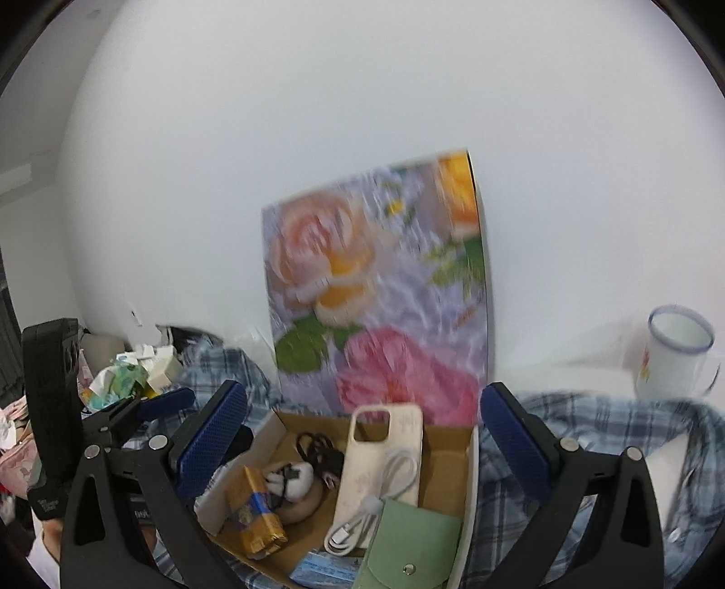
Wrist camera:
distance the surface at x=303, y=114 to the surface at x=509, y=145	28.0 centimetres
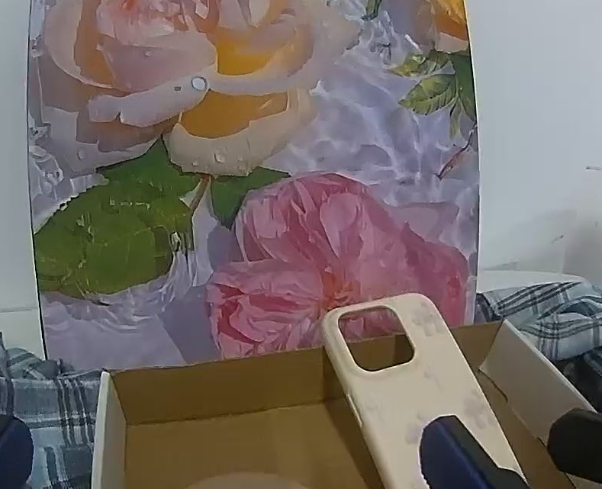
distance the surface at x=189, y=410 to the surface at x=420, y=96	24.2 centimetres
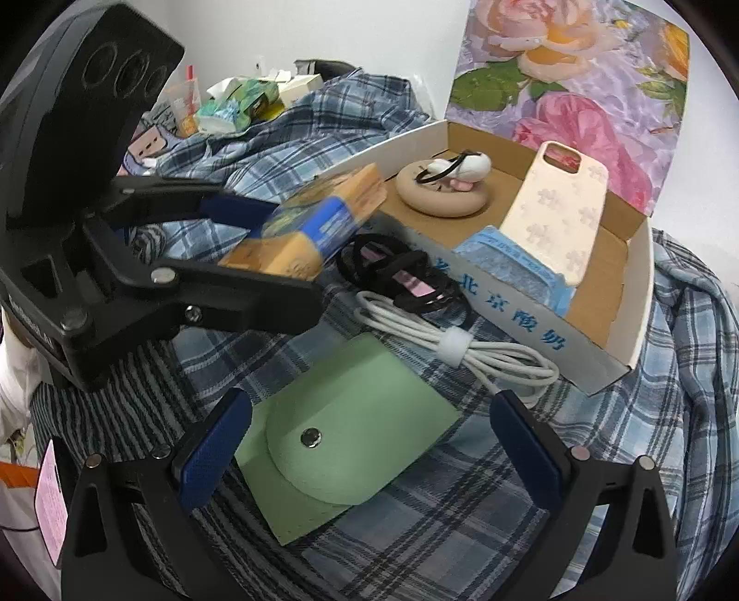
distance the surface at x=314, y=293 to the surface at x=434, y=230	15.1 centimetres
